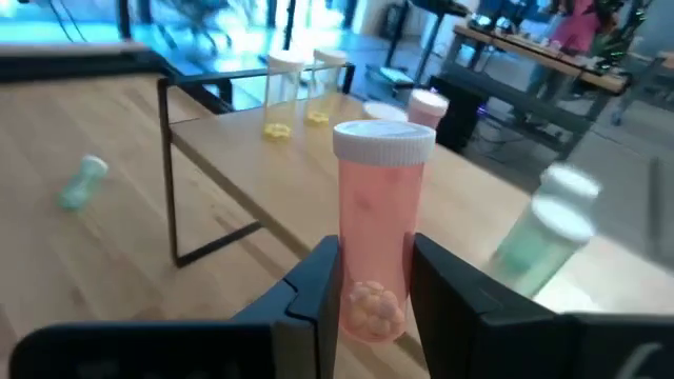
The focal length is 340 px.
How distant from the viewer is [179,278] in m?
0.314

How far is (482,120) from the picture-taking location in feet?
9.689

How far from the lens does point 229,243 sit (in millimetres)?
362

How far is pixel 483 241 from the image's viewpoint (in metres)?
0.226

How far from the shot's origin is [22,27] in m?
2.477

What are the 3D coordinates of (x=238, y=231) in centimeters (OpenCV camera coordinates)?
(-11.7, 4.6, 37.9)

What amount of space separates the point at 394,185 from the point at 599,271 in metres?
0.220

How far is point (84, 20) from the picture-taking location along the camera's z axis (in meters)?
2.847

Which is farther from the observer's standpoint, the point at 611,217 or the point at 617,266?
the point at 611,217

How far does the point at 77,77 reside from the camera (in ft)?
1.833

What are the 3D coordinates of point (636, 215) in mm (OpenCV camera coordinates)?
(2273, 202, 2626)

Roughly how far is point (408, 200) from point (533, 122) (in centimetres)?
332.3

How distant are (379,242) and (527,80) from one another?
3564 mm

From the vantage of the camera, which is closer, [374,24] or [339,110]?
[339,110]

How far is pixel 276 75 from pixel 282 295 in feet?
0.649

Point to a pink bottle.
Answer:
[376, 232]

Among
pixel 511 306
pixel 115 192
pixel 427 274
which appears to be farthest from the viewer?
pixel 115 192

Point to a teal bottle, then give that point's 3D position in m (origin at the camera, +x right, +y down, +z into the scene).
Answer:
[80, 181], at (-0.281, -0.008, 0.360)

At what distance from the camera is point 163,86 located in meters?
0.224
